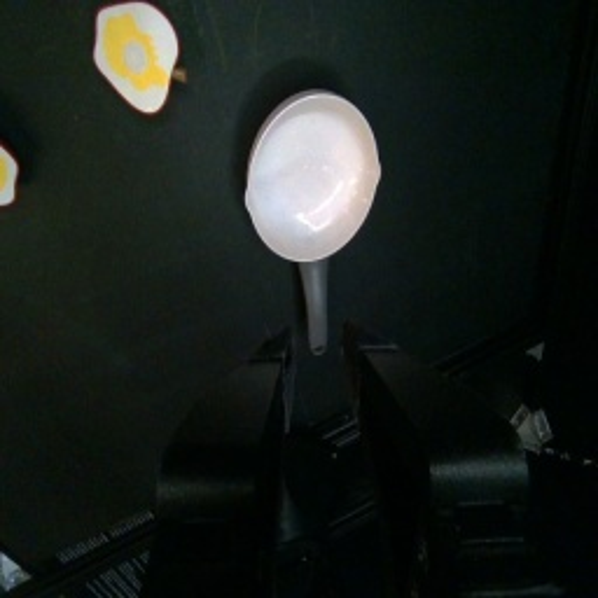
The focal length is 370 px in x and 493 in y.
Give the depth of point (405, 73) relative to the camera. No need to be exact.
34 cm

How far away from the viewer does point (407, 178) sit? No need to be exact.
38 cm

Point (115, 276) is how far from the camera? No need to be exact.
34 cm

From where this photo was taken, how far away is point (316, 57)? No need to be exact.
31 cm

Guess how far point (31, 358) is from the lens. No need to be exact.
35 cm

